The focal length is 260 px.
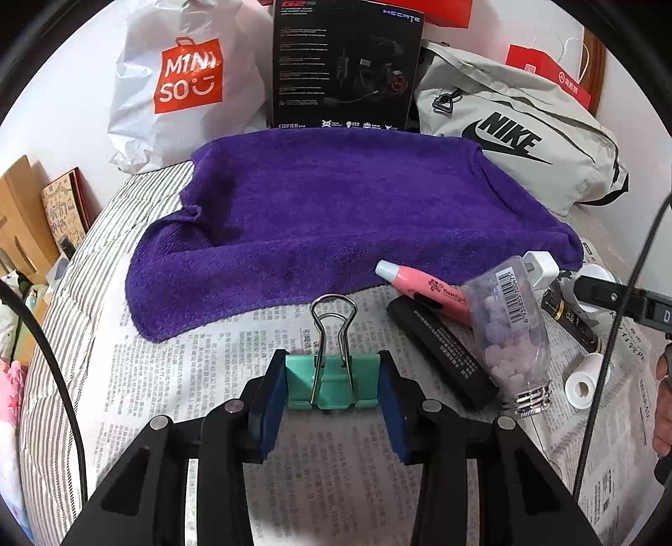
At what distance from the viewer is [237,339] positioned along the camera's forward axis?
13.3 centimetres

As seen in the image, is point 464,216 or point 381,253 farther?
point 464,216

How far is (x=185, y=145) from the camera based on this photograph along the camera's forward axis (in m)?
0.25

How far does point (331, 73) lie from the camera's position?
0.27 meters

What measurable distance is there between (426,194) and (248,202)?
171 mm

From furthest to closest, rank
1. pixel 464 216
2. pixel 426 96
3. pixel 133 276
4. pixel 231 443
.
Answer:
pixel 426 96
pixel 464 216
pixel 133 276
pixel 231 443

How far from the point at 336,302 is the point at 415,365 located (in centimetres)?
5.7

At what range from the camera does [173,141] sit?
240 mm

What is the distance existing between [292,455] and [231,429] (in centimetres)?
4.8

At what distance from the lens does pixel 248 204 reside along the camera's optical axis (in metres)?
0.20

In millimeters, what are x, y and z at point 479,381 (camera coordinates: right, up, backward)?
(76, -47, -112)

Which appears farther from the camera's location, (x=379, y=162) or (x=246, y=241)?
(x=379, y=162)

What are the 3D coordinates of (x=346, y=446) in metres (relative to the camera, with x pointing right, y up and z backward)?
(0.006, -0.069, -0.101)

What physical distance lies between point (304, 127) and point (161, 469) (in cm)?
41.0

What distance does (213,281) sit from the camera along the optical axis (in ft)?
0.41

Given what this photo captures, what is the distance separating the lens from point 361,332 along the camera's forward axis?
0.14m

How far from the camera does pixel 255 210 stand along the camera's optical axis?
199 millimetres

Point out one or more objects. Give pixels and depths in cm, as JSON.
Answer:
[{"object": "newspaper", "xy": [219, 378], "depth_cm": 11.8}, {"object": "fluffy purple towel", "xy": [336, 219], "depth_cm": 19.5}, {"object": "green binder clip", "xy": [332, 384], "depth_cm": 10.5}]
